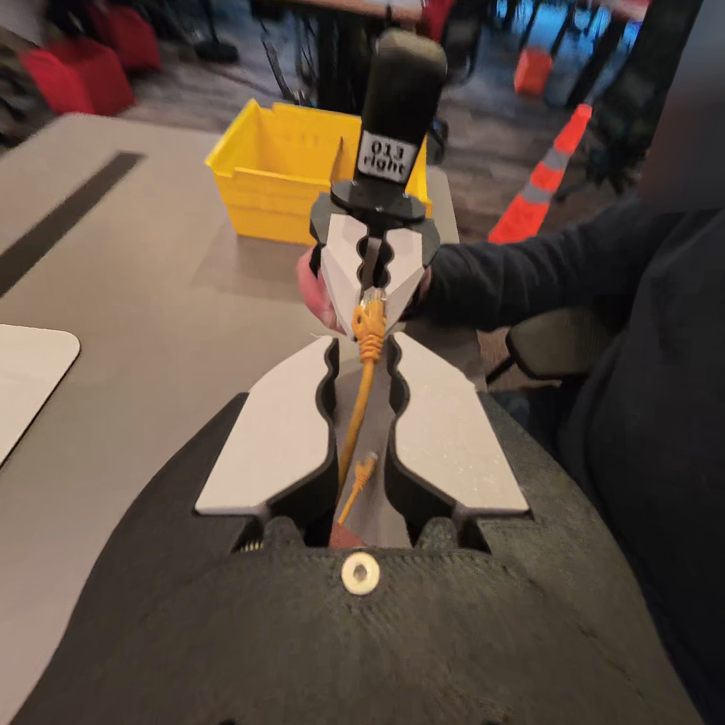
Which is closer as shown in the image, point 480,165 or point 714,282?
point 714,282

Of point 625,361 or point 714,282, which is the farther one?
point 625,361

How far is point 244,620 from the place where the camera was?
0.144 feet

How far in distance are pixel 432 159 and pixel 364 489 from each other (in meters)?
2.590

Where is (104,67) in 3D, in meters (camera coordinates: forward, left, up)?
(1.868, 1.585, 1.810)

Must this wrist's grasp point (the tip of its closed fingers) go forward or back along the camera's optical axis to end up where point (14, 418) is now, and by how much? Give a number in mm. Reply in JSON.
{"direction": "forward", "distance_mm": 134}

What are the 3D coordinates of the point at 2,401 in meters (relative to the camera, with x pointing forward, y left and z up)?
(0.284, 0.336, -0.036)

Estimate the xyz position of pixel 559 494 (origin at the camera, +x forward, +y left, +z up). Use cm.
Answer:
(6.5, -4.2, -2.8)

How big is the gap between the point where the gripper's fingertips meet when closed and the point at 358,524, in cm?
19.7

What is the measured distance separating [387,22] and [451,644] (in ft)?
5.927

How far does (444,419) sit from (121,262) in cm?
48.8

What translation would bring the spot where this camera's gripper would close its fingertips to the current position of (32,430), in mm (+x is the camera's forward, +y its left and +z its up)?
(134, 300, -72)

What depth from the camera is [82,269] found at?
386mm

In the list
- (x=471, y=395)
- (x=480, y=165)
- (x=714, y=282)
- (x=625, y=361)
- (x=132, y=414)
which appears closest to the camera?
(x=471, y=395)

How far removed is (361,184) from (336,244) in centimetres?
8.9

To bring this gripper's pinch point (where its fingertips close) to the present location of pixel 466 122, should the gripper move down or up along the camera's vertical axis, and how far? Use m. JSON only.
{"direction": "up", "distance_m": 2.141}

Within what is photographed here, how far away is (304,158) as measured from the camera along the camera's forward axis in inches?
20.87

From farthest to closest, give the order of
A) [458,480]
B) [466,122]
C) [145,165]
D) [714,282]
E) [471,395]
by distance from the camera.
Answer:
[466,122] → [145,165] → [714,282] → [471,395] → [458,480]

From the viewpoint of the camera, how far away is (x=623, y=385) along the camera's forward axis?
26.2 centimetres

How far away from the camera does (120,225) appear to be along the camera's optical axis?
0.438 metres

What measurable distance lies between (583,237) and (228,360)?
0.423 m

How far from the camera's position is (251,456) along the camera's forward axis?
0.073 m

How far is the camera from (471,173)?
2211 mm

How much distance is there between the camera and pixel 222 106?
7.473 feet

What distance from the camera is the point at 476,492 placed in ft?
0.213

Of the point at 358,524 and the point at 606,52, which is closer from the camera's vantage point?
the point at 358,524

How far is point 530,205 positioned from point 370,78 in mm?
1302
